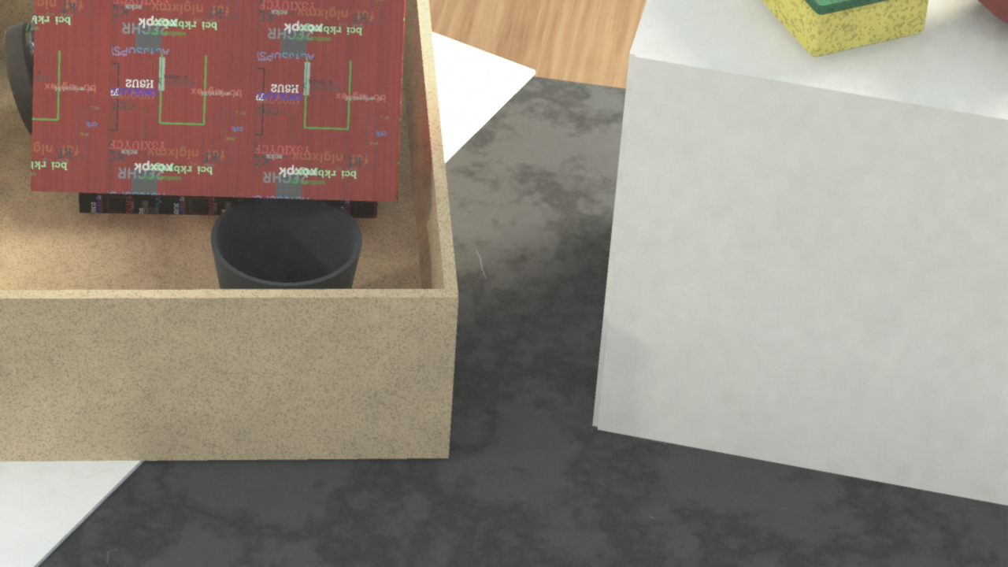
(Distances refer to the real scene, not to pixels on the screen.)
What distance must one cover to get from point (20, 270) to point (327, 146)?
0.228m

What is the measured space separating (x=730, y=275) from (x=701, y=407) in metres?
0.100

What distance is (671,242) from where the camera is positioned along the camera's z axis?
1.792 metres

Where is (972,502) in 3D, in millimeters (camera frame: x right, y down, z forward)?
(270, 126, 1858)

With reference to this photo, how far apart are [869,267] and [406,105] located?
44.2cm

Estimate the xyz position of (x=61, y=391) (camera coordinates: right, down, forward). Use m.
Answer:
(-0.247, 0.061, 1.803)

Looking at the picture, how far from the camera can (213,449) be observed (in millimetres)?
1839

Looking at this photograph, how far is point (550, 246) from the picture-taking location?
2.020m

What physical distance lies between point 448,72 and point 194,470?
0.425 metres

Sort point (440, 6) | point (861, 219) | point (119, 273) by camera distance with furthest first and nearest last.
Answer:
1. point (440, 6)
2. point (119, 273)
3. point (861, 219)

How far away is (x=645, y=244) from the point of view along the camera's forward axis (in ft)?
5.895

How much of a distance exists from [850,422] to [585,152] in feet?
1.104

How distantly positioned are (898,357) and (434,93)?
1.079 feet

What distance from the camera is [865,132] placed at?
171.9cm

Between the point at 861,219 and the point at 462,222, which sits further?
the point at 462,222

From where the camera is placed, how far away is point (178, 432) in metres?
1.829

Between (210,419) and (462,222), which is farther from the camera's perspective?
(462,222)

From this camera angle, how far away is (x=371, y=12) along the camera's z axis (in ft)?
6.086

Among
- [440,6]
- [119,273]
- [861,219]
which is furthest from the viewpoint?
[440,6]

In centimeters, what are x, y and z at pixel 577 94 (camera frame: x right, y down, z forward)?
(4.9, -12.6, 214.8)

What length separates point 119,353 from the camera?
1789mm

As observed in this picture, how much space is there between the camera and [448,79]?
2.148 metres
